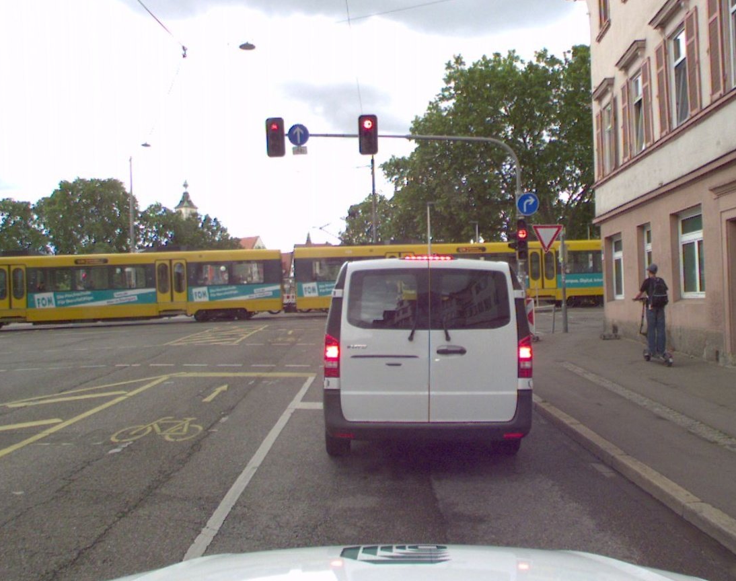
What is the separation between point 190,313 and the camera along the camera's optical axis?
1254 inches

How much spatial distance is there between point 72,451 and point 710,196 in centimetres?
1112

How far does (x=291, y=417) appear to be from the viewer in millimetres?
8064

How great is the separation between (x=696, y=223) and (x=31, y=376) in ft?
43.7

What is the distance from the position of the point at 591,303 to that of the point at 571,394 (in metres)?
26.0

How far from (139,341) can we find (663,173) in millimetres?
15520

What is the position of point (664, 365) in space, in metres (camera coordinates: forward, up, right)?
(11.74, -1.35, 5.41)

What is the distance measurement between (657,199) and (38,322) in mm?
27436

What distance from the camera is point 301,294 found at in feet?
106

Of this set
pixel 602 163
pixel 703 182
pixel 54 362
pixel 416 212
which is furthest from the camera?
pixel 416 212

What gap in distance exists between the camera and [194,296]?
104ft

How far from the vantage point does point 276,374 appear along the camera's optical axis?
12.0 metres

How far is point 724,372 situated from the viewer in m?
10.5

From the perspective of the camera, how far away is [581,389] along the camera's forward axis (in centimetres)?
943

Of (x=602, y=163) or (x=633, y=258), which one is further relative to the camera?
(x=602, y=163)

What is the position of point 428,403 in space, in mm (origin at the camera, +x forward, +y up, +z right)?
(5532, -951, 513)

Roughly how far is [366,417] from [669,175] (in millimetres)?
11036

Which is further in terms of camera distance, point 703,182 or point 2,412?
point 703,182

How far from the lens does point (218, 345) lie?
17.6m

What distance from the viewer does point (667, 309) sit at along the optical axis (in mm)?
11772

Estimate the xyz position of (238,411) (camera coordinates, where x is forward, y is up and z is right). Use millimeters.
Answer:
(8594, -1565, -1696)

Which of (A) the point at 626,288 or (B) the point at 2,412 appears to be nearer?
(B) the point at 2,412

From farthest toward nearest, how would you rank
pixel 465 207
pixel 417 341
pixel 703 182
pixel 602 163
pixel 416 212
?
pixel 416 212, pixel 465 207, pixel 602 163, pixel 703 182, pixel 417 341
